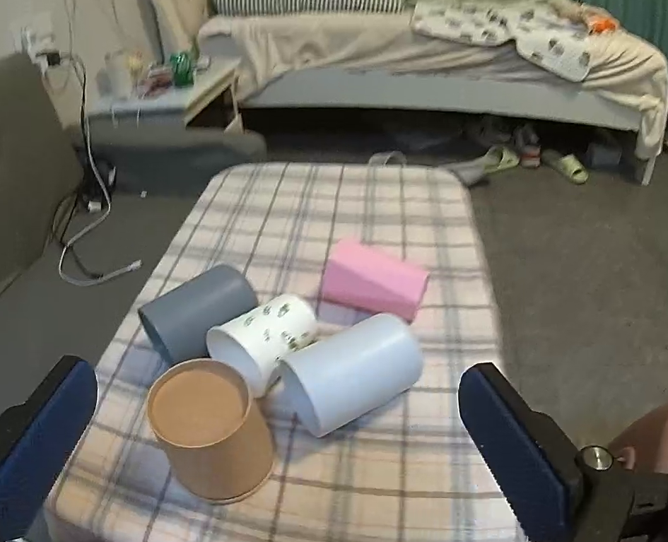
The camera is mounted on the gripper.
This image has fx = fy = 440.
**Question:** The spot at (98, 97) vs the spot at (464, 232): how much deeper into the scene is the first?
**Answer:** ~671 mm

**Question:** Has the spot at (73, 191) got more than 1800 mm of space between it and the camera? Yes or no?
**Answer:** no

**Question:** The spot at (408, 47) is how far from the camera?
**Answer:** ~1441 mm

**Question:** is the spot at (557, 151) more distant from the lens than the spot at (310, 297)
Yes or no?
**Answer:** yes

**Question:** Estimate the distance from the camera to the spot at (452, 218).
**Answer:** ~573 mm

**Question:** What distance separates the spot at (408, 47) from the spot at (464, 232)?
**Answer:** ~1182 mm

